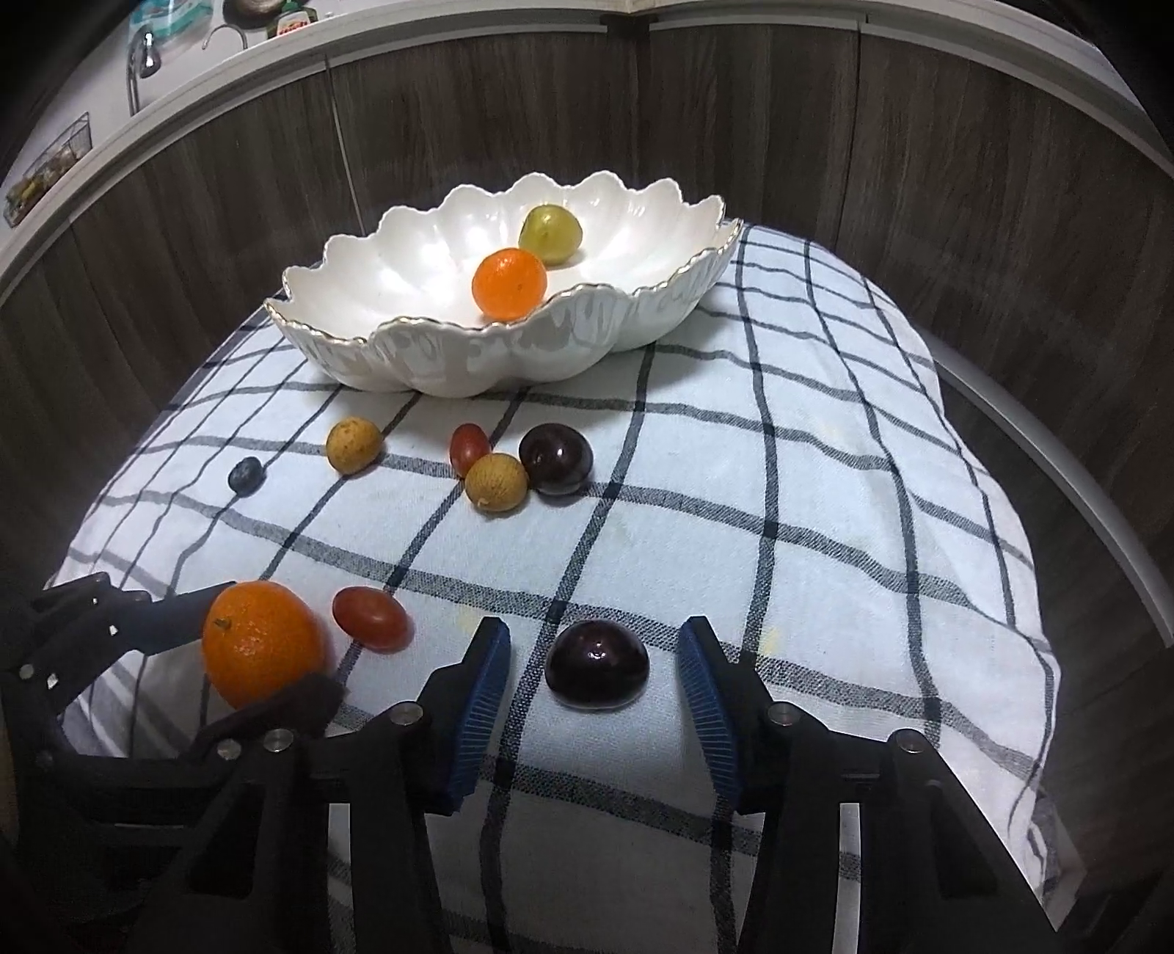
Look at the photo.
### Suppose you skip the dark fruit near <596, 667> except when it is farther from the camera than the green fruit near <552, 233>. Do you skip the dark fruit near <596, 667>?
Yes

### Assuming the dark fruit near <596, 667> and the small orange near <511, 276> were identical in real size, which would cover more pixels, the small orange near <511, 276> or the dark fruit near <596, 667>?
The dark fruit

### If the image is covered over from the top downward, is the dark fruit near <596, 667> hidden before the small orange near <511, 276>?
No

